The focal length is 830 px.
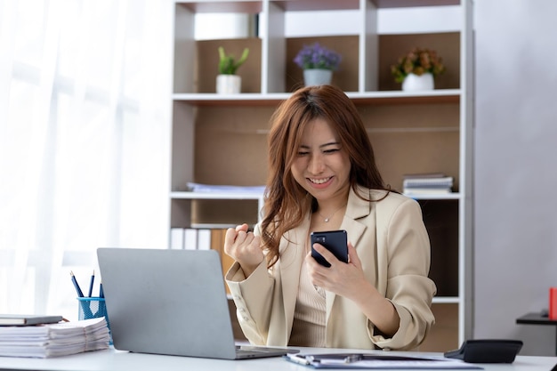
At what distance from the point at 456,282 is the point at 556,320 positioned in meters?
0.52

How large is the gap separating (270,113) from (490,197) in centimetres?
149

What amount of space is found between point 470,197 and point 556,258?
107cm

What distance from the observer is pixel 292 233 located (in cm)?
244

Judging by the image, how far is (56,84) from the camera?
11.2 ft

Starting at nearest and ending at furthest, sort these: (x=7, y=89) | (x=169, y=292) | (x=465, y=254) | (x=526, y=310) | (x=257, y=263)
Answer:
(x=169, y=292)
(x=257, y=263)
(x=7, y=89)
(x=465, y=254)
(x=526, y=310)

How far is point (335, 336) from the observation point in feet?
7.22

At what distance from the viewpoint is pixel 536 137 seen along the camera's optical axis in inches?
191

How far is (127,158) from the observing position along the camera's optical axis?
407 cm

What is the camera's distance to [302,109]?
7.76 ft

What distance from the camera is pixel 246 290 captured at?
2.21 m

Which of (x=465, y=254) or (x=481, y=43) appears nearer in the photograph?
(x=465, y=254)

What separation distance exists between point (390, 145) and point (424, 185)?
34 centimetres

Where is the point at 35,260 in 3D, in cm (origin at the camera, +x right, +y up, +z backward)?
(-96, -30, -327)

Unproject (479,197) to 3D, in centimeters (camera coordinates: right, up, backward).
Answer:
(120, -7, -497)

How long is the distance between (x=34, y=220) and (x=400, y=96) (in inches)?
71.2

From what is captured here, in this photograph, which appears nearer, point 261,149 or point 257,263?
point 257,263

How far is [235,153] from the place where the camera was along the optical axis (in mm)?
4488

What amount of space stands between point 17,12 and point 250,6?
4.71ft

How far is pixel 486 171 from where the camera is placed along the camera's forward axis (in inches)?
196

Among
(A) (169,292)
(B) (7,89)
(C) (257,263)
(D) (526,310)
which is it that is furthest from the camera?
(D) (526,310)

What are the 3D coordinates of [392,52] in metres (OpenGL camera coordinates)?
(0.60, 0.70, -4.34)
